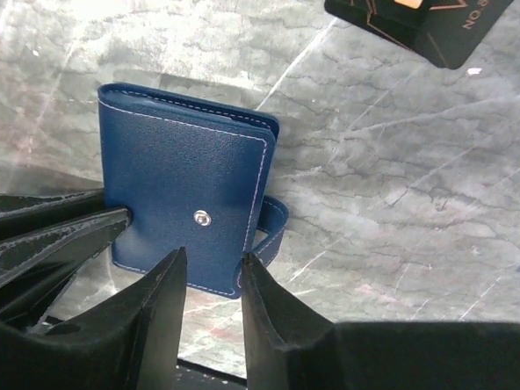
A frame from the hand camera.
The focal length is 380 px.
To come in line with the gripper, the black card has to travel across the image to the left.
the on-screen vertical direction for getting the wallet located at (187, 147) to the black card is up
With respect to the black card, the wallet is positioned to the left in the frame.
